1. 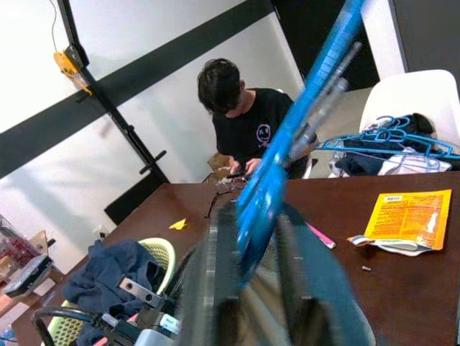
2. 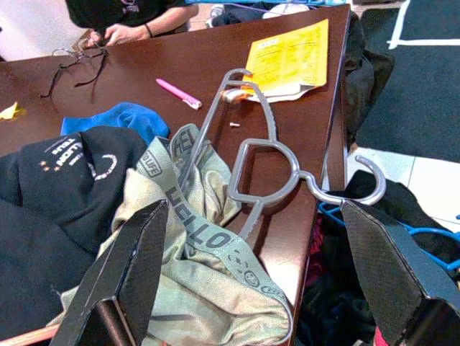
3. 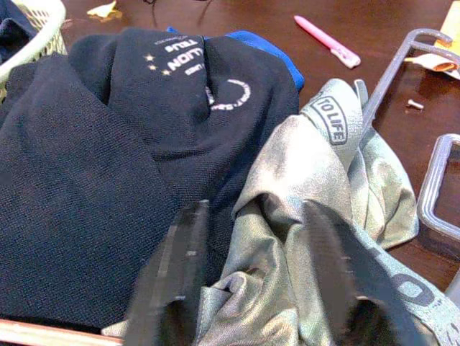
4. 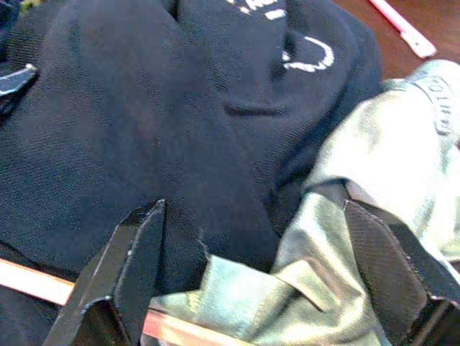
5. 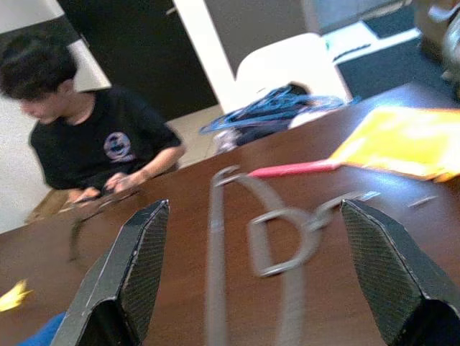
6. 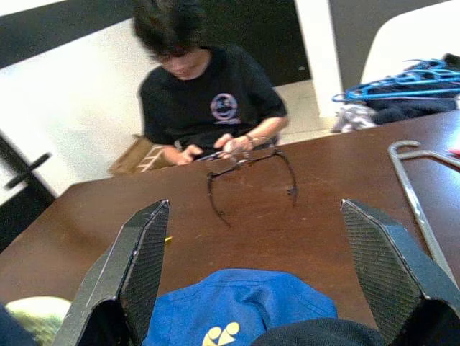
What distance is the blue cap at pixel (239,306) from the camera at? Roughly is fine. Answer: 27 cm from the camera.
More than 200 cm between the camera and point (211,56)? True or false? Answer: false
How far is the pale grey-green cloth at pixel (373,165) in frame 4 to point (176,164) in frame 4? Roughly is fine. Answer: 8 cm
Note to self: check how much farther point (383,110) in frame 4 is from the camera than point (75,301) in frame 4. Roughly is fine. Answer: Approximately 7 cm.
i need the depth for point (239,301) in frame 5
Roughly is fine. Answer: Somewhere near 29 cm.
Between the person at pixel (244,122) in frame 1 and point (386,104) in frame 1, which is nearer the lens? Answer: Point (386,104) in frame 1 sits closer.
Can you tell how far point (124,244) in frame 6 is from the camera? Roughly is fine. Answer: Approximately 8 cm.
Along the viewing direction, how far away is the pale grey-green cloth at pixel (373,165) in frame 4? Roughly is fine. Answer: Close to 12 cm.
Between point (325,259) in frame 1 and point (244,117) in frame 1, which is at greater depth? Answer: Farther: point (244,117) in frame 1
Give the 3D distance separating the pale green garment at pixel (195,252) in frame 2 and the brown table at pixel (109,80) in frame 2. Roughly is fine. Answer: It's about 50 cm.
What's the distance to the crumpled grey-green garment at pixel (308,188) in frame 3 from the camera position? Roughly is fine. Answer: Approximately 13 cm.
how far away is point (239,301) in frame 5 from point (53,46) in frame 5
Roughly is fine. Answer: Around 82 cm.
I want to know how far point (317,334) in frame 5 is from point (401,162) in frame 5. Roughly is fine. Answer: My estimate is 22 cm.
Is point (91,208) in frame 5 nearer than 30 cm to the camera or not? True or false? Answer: false
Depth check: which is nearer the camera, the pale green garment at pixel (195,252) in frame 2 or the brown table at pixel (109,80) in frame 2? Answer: Closer: the pale green garment
